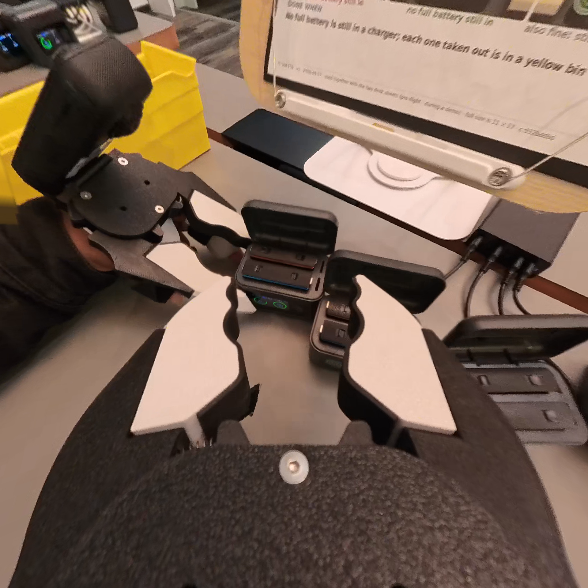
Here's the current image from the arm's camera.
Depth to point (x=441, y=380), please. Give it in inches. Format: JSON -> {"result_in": 2.8}
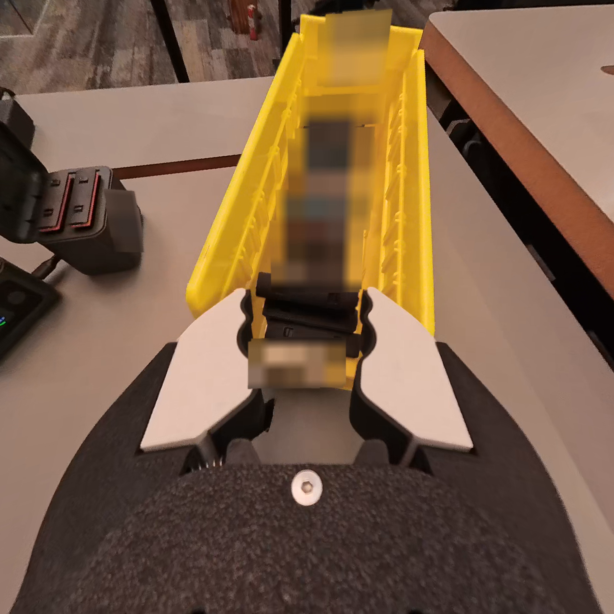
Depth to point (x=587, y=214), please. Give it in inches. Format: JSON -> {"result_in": 8.3}
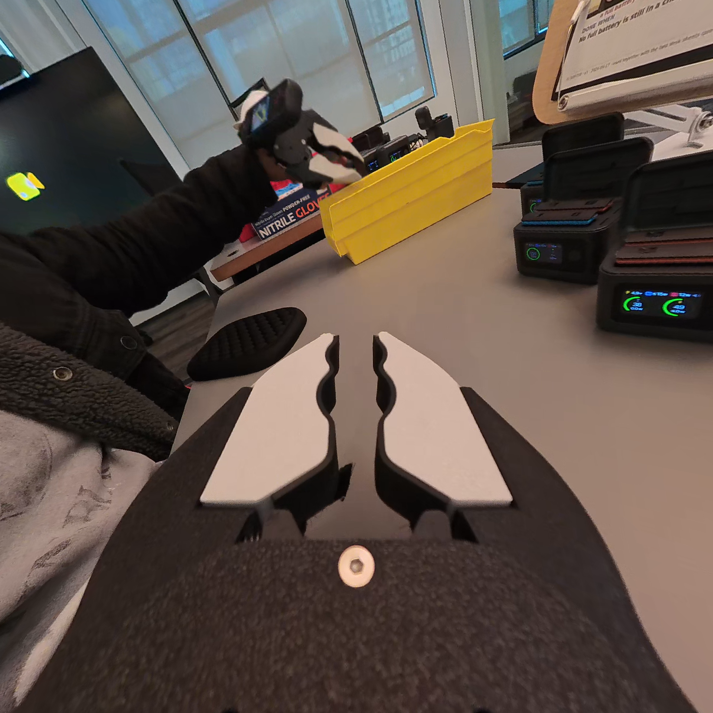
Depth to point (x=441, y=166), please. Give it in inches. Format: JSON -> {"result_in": 18.0}
